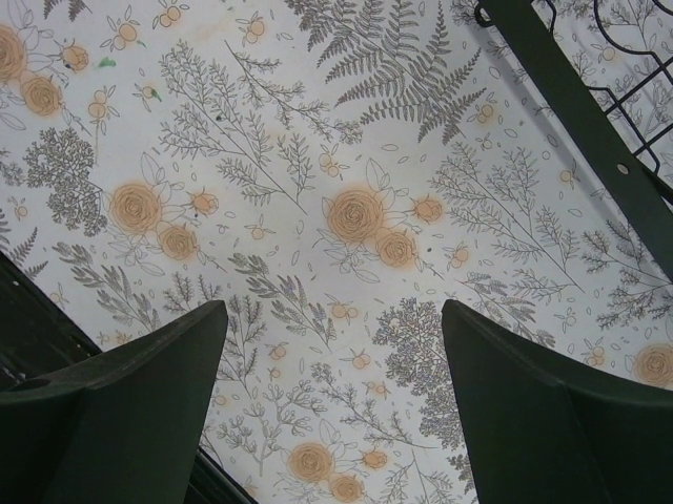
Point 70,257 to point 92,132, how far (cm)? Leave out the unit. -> 10.1
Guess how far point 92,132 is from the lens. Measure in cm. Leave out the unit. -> 31.1
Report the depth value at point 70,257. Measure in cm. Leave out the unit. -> 33.0
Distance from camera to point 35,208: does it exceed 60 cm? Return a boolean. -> false
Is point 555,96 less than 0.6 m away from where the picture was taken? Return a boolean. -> true
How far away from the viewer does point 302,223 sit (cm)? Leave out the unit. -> 32.2
